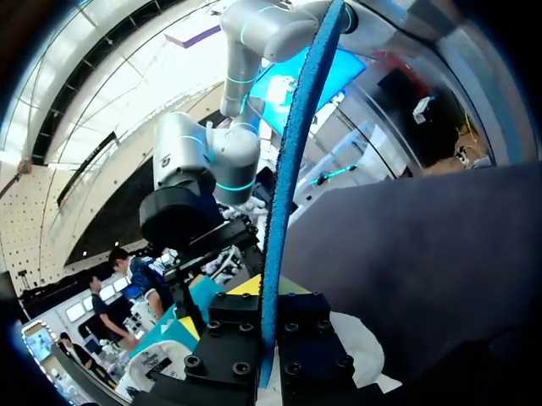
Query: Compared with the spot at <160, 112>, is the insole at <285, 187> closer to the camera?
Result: Yes
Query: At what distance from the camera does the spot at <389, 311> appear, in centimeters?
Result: About 15.0 cm
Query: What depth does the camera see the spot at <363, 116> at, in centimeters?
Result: About 212.4 cm
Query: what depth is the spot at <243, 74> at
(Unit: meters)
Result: About 0.368 m
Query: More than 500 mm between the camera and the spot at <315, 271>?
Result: No
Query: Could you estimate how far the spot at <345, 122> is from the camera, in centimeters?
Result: About 307.3 cm
